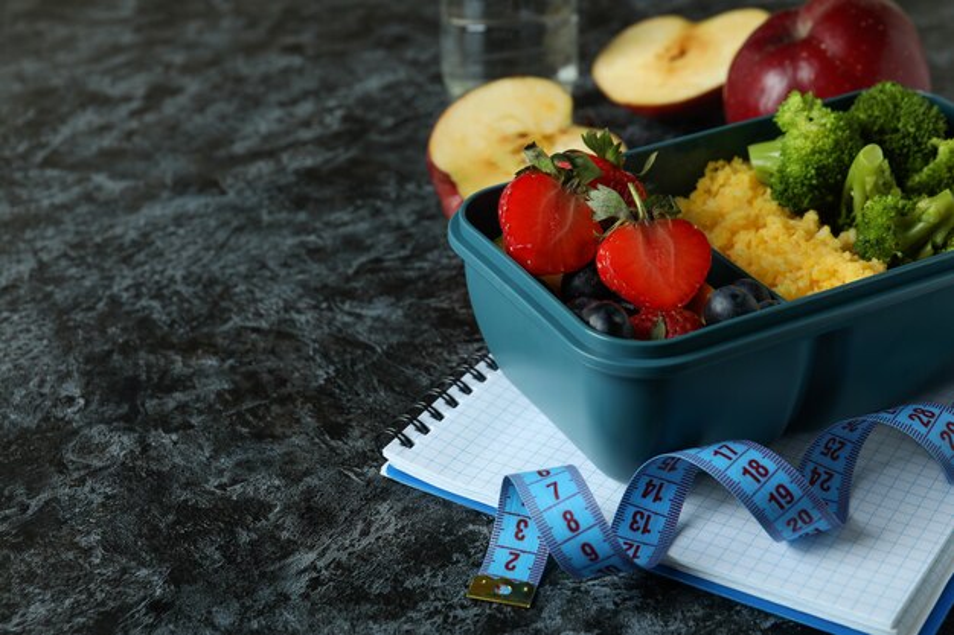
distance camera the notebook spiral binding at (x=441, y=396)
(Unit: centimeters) 64.8 cm
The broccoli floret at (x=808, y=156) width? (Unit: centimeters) 3.9 cm
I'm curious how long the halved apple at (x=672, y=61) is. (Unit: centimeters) 7.9 cm
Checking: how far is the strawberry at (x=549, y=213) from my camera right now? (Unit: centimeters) 60.4 cm
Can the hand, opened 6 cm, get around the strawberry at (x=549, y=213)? Yes
